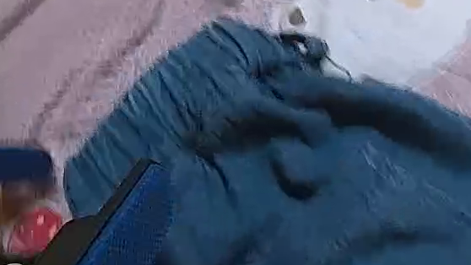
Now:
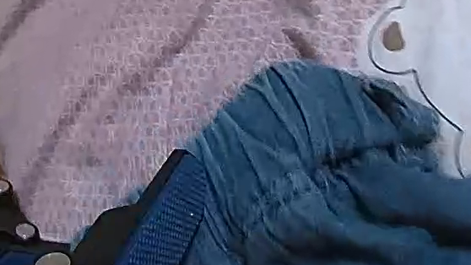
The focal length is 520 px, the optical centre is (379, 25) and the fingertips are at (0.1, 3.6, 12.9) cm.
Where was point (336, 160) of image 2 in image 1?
[263, 72]
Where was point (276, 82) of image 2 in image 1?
[217, 29]
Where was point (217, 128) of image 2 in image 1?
[176, 61]
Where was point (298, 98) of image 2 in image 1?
[234, 36]
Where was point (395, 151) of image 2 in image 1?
[302, 65]
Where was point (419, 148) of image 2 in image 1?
[314, 65]
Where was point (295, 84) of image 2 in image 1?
[231, 29]
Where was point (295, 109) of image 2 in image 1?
[233, 42]
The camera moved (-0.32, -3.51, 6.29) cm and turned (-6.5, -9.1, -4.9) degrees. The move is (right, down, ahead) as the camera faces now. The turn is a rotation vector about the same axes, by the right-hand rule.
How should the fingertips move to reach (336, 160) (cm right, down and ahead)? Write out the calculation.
In image 1: (263, 72)
Lens distortion: small
Without the rotation = (263, 72) rotated by (6.5, 9.1, 4.9) degrees = (347, 6)
Disparity in y = 6 - 160 = -154 px
Pixels from centre = 6 - 25 = -19 px
Depth = (focal length * move down - pixels from centre * move ahead) / disparity = (520 * (-3.51) - (-19) * 6.29) / (-154) = (-1825.2 - (-119.51)) / (-154) = -1705.69 / (-154) = 11.1 cm
Right of the camera = (x - centre x) * depth / focal length = (336 - 379) * 11.1 / 520 = -0.9 cm
Down from the camera = (y - centre y) * depth / focal length = (160 - 25) * 11.1 / 520 = 2.9 cm
Offset = (right, down, depth) - fingertips = (-0.9, 2.9, 11.1) - (0.1, 3.6, 12.9) = (-1.0, -0.7, -1.8) cm
Between the fingers? maybe
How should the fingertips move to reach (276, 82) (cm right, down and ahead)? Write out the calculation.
In image 1: (217, 29)
Lens distortion: small
Without the rotation = (217, 29) rotated by (6.5, 9.1, 4.9) degrees = (306, -39)
Disparity in y = -39 - 82 = -121 px
Pixels from centre = -39 - 25 = -64 px
Depth = (focal length * move down - pixels from centre * move ahead) / disparity = (520 * (-3.51) - (-64) * 6.29) / (-121) = (-1825.2 - (-402.56)) / (-121) = -1422.64 / (-121) = 11.8 cm
Right of the camera = (x - centre x) * depth / focal length = (276 - 379) * 11.8 / 520 = -2.3 cm
Down from the camera = (y - centre y) * depth / focal length = (82 - 25) * 11.8 / 520 = 1.3 cm
Offset = (right, down, depth) - fingertips = (-2.3, 1.3, 11.8) - (0.1, 3.6, 12.9) = (-2.4, -2.3, -1.1) cm
Between the fingers? no
